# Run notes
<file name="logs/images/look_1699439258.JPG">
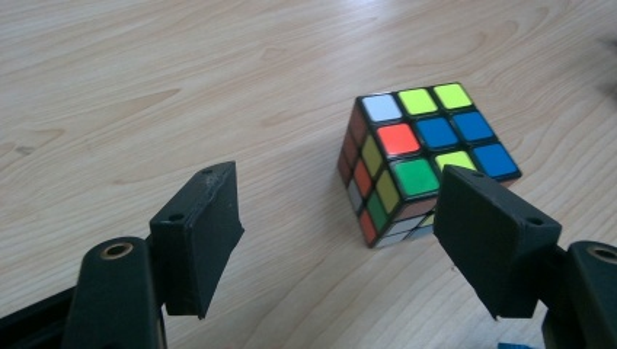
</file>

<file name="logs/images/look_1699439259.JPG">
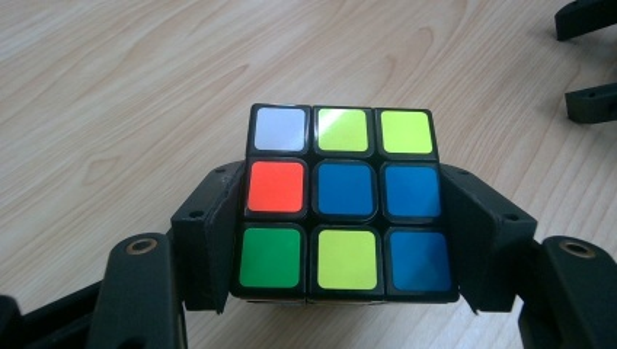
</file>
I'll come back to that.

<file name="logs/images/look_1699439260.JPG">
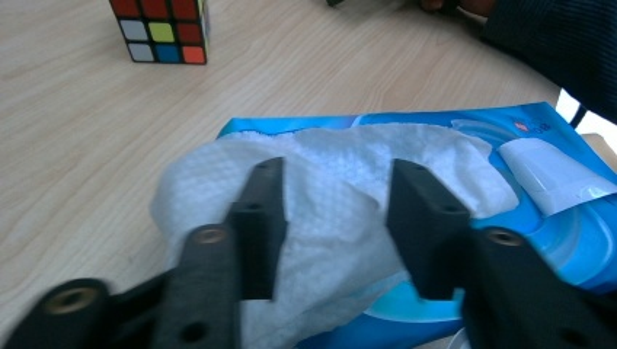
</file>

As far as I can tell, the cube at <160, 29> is 22.2 centimeters from the camera.
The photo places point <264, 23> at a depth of 29.3 centimeters.
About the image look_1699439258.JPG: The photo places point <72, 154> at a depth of 18.2 centimeters.
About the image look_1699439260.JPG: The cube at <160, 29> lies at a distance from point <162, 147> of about 8.6 centimeters.
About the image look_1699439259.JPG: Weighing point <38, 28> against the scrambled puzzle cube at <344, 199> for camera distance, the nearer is the scrambled puzzle cube at <344, 199>.
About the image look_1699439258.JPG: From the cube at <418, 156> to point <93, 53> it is 23.4 centimeters.
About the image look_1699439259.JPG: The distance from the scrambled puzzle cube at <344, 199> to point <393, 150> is 2.2 centimeters.
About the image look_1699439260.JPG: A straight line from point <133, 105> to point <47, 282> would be 12.3 centimeters long.
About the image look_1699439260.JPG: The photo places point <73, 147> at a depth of 19.9 centimeters.
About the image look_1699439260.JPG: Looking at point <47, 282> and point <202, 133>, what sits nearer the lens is point <47, 282>.
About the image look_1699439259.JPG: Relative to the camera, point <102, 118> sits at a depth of 17.7 centimeters.
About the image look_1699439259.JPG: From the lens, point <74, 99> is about 18.1 centimeters away.
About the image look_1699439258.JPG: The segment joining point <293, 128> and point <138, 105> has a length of 10.1 centimeters.
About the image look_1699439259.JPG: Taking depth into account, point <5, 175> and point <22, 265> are 5.1 centimeters apart.
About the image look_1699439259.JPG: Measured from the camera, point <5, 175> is 15.9 centimeters away.
